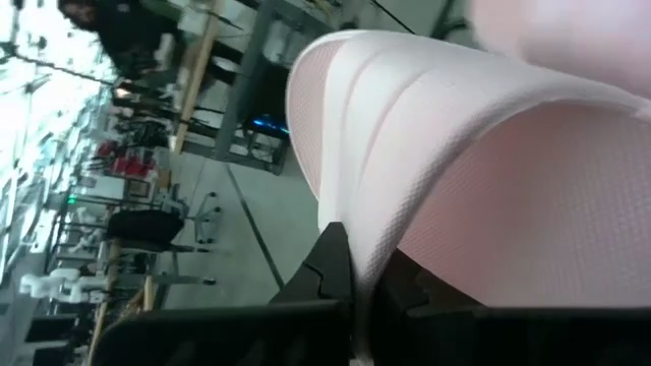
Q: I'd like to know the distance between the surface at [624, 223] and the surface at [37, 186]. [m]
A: 5.07 meters
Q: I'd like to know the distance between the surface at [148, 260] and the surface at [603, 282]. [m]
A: 4.22 meters
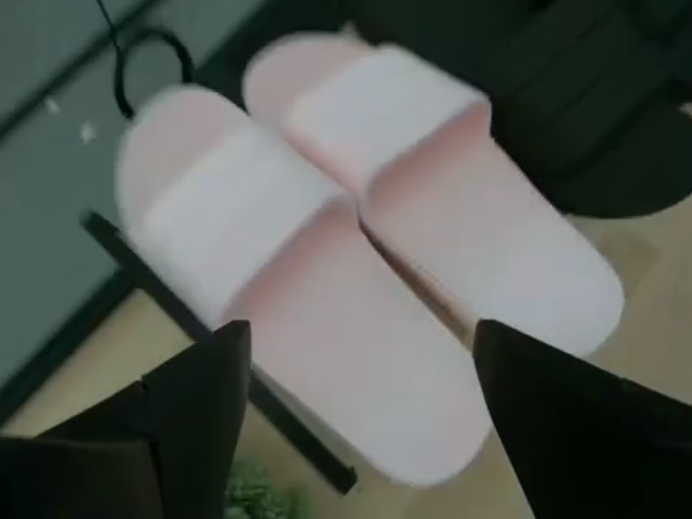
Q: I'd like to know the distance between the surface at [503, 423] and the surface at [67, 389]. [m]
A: 0.40 meters
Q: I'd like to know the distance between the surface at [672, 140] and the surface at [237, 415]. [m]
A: 0.28 meters
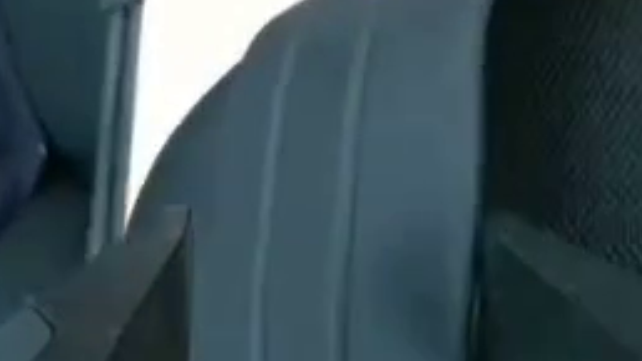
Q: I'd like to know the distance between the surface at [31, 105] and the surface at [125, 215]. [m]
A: 0.52 meters
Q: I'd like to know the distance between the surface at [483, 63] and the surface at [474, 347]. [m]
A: 0.04 meters
